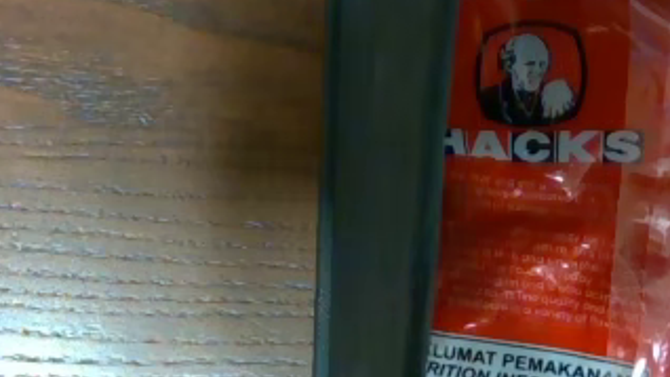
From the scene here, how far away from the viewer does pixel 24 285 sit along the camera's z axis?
13.5 centimetres

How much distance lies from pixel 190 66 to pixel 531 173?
0.222ft

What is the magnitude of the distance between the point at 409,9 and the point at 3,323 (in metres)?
0.103

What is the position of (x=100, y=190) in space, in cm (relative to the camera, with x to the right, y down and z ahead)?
(-4.5, 0.1, 13.5)

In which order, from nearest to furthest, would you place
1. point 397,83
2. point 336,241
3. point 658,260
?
point 397,83
point 658,260
point 336,241

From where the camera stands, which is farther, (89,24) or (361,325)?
(89,24)

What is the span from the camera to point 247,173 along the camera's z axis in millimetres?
139

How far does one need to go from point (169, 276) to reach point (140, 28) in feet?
0.159

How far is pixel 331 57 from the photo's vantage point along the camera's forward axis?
0.449ft

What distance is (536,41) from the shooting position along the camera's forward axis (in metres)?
0.110

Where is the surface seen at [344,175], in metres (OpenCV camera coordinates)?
(0.002, -0.002, 0.122)

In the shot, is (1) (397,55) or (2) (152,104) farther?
(2) (152,104)

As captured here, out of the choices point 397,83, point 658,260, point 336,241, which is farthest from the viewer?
point 336,241

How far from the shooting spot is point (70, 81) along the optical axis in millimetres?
132

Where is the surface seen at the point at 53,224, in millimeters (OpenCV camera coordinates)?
(-54, 7, 135)

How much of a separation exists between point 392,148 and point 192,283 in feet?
0.225

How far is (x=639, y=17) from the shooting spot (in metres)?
0.107

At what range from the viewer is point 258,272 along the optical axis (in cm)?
14.2

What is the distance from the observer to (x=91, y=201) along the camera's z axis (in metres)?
0.135

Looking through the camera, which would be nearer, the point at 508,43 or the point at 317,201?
the point at 508,43

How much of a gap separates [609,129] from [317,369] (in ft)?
0.245

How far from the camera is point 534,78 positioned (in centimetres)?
11.1

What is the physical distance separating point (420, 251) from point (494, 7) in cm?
5.4
